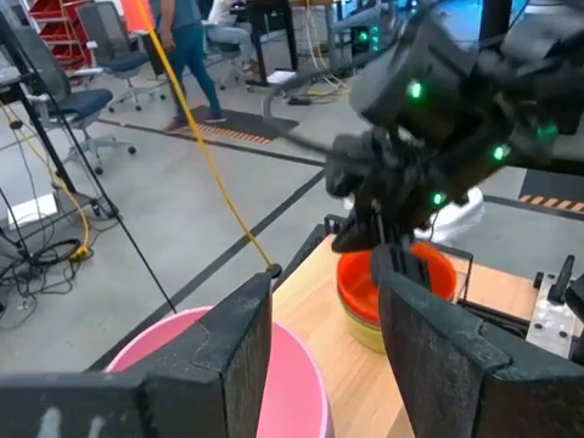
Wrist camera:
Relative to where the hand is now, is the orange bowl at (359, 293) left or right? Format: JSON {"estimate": "right"}
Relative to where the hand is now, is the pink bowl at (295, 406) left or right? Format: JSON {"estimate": "left"}
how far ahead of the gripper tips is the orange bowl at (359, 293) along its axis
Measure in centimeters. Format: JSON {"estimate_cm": 24.9}
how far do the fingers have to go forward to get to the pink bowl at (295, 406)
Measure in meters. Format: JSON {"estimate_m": 0.119}
